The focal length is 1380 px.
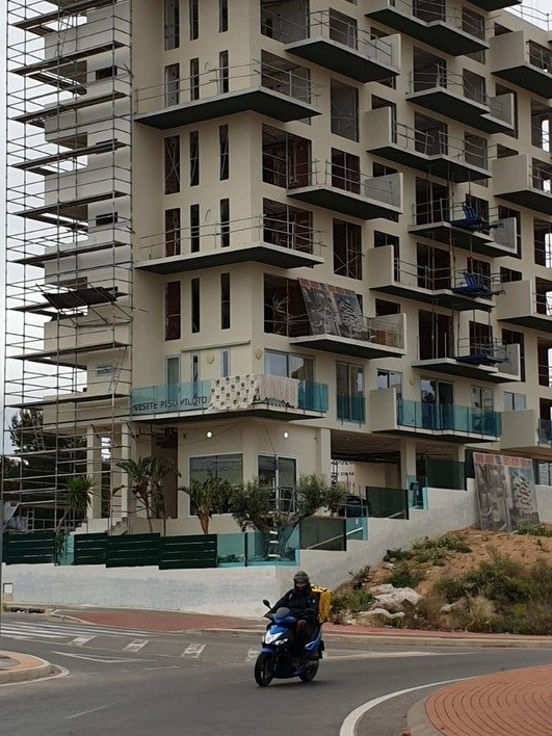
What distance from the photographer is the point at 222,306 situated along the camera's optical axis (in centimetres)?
5577

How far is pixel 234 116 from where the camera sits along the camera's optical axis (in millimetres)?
56001

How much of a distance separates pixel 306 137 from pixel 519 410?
19.6 metres

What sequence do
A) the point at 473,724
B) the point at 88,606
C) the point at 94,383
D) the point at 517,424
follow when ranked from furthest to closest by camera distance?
the point at 517,424
the point at 94,383
the point at 88,606
the point at 473,724

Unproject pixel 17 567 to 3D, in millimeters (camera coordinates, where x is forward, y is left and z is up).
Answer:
(49412, 9301, -7155)

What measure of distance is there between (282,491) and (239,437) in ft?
9.44

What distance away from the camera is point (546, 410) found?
74.1m

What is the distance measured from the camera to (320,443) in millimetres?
56820

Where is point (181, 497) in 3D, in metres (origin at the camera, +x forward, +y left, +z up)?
(56.05, 3.84, -5.26)

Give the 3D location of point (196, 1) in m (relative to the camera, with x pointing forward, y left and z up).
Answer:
(58.14, 3.34, 15.53)

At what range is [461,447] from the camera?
66188mm

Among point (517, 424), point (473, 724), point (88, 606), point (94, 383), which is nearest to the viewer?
point (473, 724)

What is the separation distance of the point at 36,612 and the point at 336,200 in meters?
22.4

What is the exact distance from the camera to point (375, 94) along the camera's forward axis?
6270 cm

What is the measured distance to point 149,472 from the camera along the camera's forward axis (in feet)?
176

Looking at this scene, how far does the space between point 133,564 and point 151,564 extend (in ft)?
2.53

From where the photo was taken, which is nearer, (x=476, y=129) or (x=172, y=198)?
(x=172, y=198)

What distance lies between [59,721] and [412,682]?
6678 mm

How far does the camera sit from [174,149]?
58453mm

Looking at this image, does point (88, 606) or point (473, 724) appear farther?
point (88, 606)

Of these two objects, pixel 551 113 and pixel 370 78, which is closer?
pixel 370 78

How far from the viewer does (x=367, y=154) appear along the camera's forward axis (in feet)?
202

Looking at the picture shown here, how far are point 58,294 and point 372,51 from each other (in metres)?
17.7
